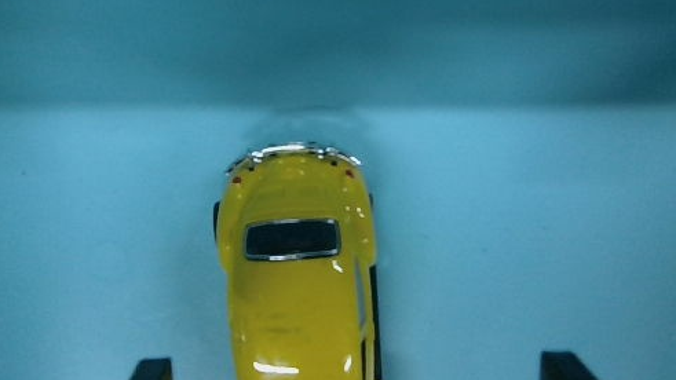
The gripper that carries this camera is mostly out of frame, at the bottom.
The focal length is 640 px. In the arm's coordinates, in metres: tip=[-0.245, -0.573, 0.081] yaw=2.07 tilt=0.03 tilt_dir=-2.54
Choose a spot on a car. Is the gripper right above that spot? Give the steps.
Car: at (295, 237)
Spot straight below the gripper: (348, 340)
Error right in the picture ≈ -0.014 m
Error up in the picture ≈ 0.028 m
Picture right, in the arm's axes = (cos(yaw), sin(yaw)) = (cos(2.07), sin(2.07)) = (-0.479, 0.878)
Picture up, in the arm's axes = (-sin(yaw), cos(yaw)) = (-0.878, -0.479)
Move = error right * picture right + error up * picture up = -0.014 * (-0.479, 0.878) + 0.028 * (-0.878, -0.479) = (-0.018, -0.026) m
New position = tip + move = (-0.245, -0.573) + (-0.018, -0.026) = (-0.263, -0.599) m
Distance to move = sqrt((-0.018)^2 + (-0.026)^2) = 0.032 m
Lined up (within 0.02 m)? 0.032 >= 0.02, so no
